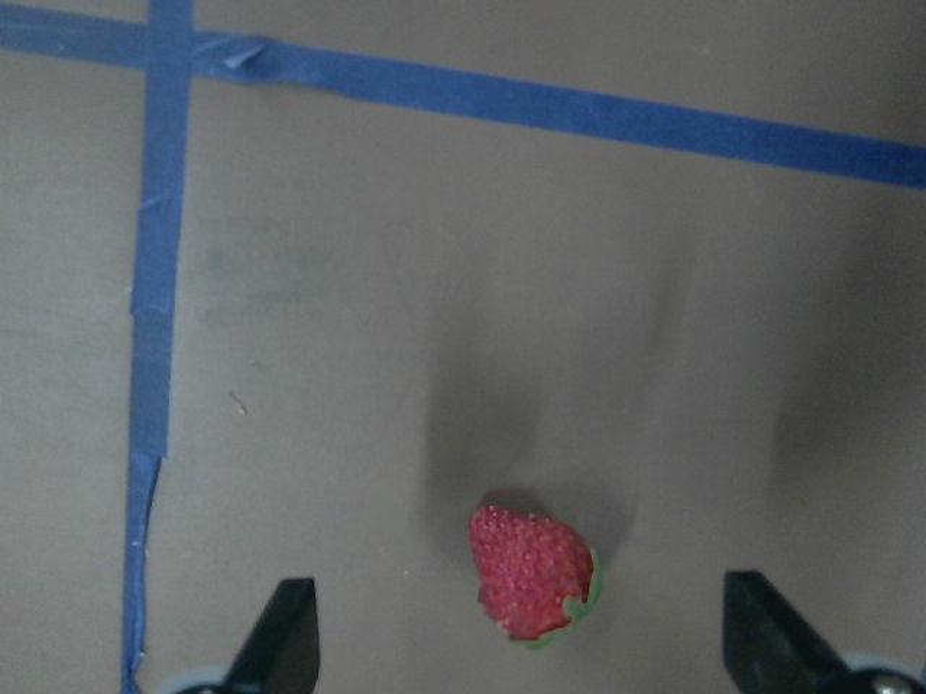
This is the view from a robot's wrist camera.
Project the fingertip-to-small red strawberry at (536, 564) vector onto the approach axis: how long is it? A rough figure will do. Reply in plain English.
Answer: The small red strawberry at (536, 564) lies ahead of the gripper tips, along the gripper axis, by 6 mm.
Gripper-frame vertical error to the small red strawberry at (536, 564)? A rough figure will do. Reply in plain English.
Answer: In the gripper's own frame, the small red strawberry at (536, 564)'s up/down displacement from the approach line is 4 mm up.
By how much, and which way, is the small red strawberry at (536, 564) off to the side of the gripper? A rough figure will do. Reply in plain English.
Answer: Laterally, the small red strawberry at (536, 564) lies away from the gripper tips by 5 mm right.
